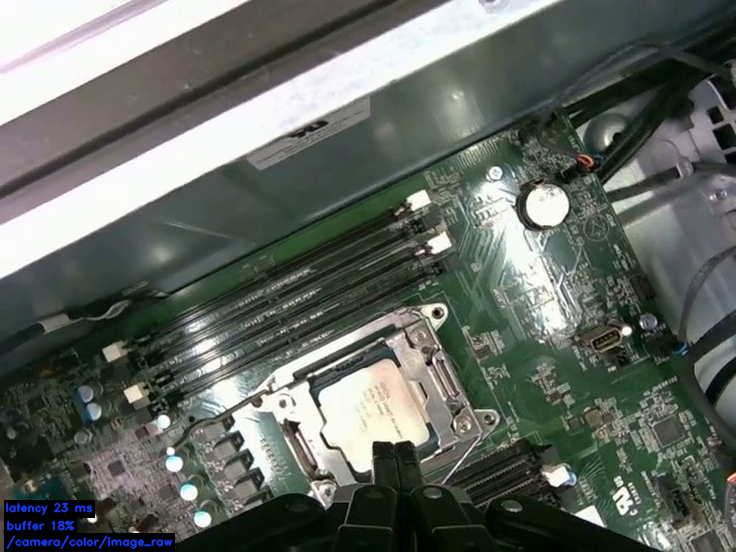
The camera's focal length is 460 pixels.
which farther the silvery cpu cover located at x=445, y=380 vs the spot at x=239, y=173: The silvery cpu cover located at x=445, y=380.
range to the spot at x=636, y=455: 21.5 cm.
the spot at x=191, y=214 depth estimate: 12.3 cm.
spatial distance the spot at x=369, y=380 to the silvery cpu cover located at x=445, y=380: 3.5 cm.
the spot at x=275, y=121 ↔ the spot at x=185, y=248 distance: 11.3 cm.
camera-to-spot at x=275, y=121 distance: 6.3 cm.
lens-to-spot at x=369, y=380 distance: 20.5 cm.
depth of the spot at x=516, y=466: 21.0 cm.
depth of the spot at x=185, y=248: 16.2 cm.
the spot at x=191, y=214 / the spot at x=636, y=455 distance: 22.3 cm.
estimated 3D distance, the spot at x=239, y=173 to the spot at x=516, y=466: 18.2 cm.
